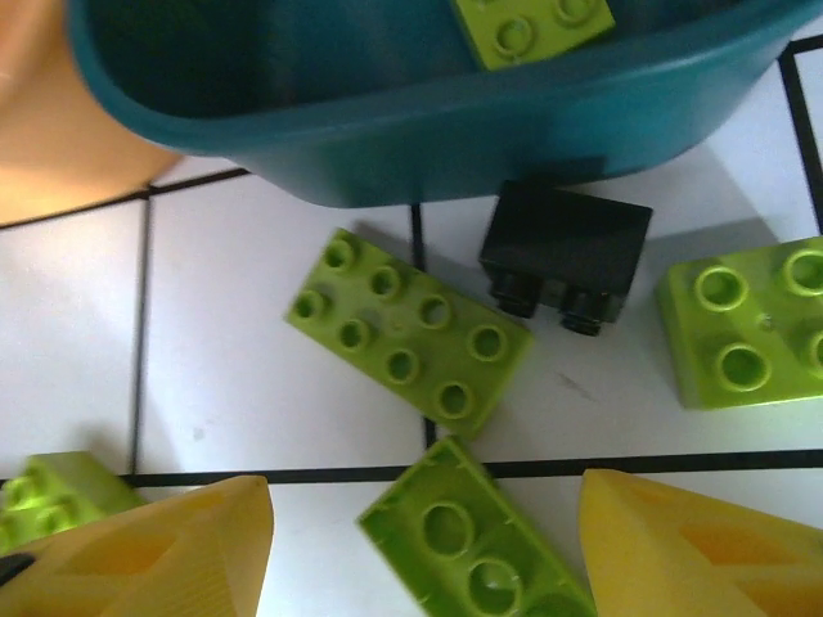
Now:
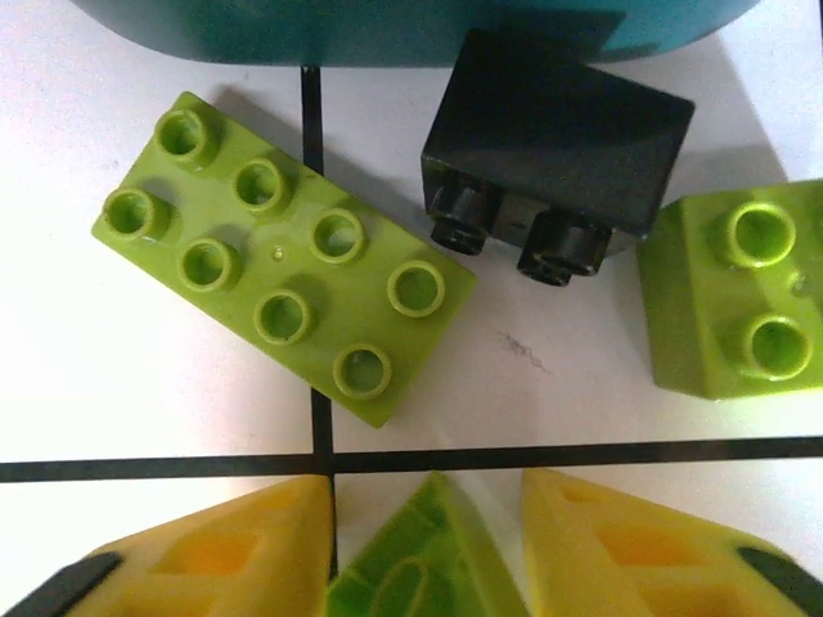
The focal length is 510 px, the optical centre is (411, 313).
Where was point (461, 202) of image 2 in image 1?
[507, 283]
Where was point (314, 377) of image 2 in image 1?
[423, 406]
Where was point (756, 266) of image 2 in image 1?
[721, 311]
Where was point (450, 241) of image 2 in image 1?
[509, 308]
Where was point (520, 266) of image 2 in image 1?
[563, 323]
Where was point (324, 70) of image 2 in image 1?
[423, 204]
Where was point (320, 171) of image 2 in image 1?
[423, 269]
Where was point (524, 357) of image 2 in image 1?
[574, 390]
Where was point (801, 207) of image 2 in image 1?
[759, 266]
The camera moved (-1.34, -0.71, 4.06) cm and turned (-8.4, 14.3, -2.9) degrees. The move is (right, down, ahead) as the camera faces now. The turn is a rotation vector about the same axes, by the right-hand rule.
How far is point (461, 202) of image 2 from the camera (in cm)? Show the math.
Match in image 1: (507, 283)
Lens distortion: small
Corrected for the turn = (507, 283) rotated by (8.4, -14.3, 2.9) degrees = (382, 209)
Disparity in x = 382 - 461 = -79 px
Pixels from centre = 382 - 411 = -29 px
Depth = (focal length * move right - pixels from centre * move ahead) / disparity = (510 * (-1.34) - (-29) * 4.06) / (-79) = (-683.4 - (-117.74)) / (-79) = -565.66 / (-79) = 7.2 cm
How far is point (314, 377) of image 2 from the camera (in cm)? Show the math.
Match in image 1: (423, 406)
Lens distortion: small
Corrected for the turn = (423, 406) rotated by (8.4, -14.3, 2.9) degrees = (291, 329)
Disparity in y = 329 - 377 = -48 px
Pixels from centre = 329 - 313 = 16 px
Depth = (focal length * move down - pixels from centre * move ahead) / disparity = (510 * (-0.71) - 16 * 4.06) / (-48) = (-362.1 - 64.96) / (-48) = -427.06 / (-48) = 8.9 cm
